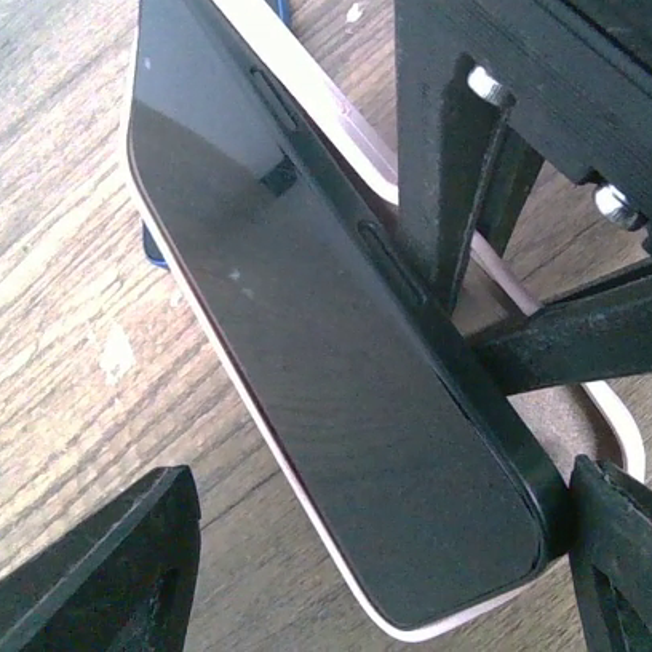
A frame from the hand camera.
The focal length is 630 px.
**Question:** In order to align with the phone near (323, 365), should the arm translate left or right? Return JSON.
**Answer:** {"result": "left"}

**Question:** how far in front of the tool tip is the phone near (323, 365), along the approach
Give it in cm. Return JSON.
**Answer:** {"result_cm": 3.1}

